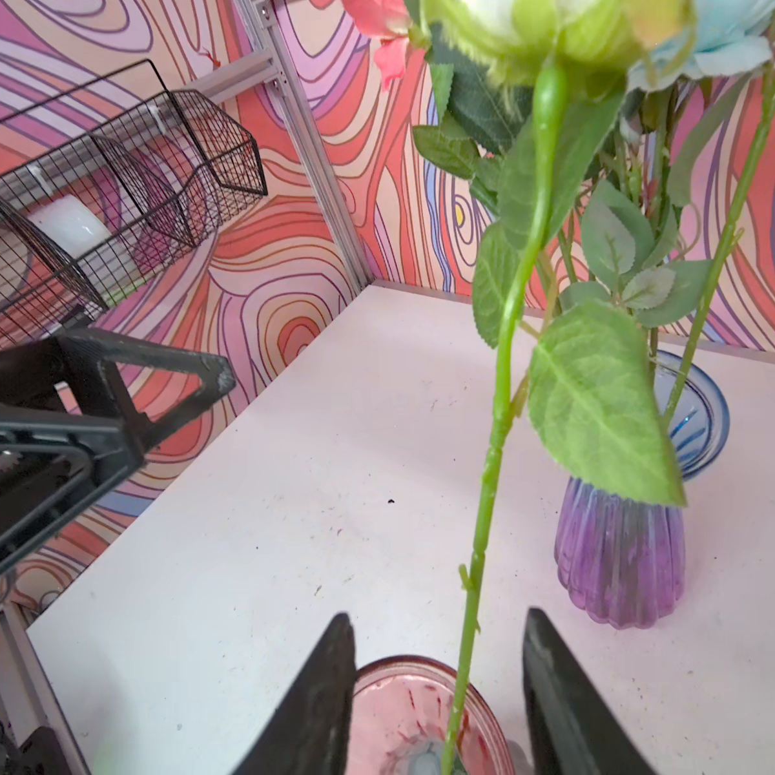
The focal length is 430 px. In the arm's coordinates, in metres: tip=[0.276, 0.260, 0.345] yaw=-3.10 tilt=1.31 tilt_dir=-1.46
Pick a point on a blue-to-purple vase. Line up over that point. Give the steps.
Blue-to-purple vase: at (620, 539)
Spot straight below the gripper: (503, 748)
Error right in the image ≈ 0.085 m
Error up in the image ≈ 0.115 m
Image right, in the arm's axes = (cos(yaw), sin(yaw)) = (cos(-3.10), sin(-3.10)) = (-0.999, -0.042)
Image up, in the arm's axes = (-sin(yaw), cos(yaw)) = (0.042, -0.999)
Move = error right × image right + error up × image up = 0.085 × (-0.999, -0.042) + 0.115 × (0.042, -0.999) = (-0.080, -0.118) m
Goal = tip + move = (0.276, 0.260) + (-0.080, -0.118) = (0.196, 0.142) m
Distance to move = √((-0.080)² + (-0.118)²) = 0.143 m
Lined up to begin with (within 0.02 m)? 0.143 ≥ 0.02, so no
